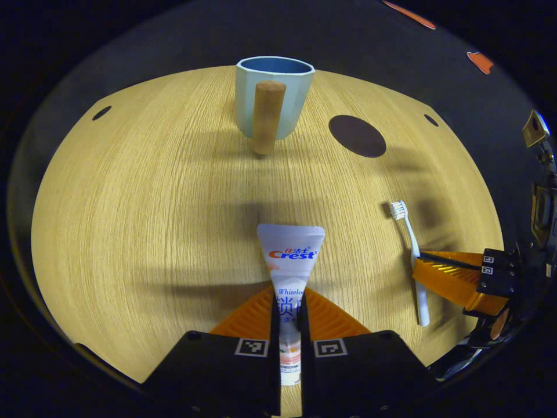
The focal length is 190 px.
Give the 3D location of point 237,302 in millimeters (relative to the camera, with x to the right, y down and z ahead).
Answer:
(-37, 92, 141)

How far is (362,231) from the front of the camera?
0.596ft

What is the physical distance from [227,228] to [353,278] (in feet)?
0.440

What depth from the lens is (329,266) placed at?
0.535 feet

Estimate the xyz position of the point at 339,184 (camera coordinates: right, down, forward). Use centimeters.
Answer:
(6.9, -3.1, 20.2)

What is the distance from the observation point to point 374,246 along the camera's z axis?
6.95 inches

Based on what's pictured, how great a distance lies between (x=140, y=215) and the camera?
16.0 centimetres

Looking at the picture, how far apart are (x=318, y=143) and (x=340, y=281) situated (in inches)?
7.42

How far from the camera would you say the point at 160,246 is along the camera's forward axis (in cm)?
15.1

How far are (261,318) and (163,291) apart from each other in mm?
108

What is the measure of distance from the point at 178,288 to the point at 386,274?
21.0 cm

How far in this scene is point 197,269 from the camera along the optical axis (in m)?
0.148

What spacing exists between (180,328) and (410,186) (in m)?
0.345

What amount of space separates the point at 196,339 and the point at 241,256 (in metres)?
0.098

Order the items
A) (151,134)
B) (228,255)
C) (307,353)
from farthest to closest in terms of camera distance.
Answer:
1. (151,134)
2. (228,255)
3. (307,353)

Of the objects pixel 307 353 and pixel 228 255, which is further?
pixel 228 255

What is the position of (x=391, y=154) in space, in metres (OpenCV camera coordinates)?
(0.177, -0.100, 0.241)

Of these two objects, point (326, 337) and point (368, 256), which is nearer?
point (326, 337)

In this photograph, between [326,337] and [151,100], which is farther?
[151,100]

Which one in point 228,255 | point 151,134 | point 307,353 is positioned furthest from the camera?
point 151,134

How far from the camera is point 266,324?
8.6 centimetres

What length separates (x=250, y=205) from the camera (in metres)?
0.179

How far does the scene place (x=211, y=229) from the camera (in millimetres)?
165
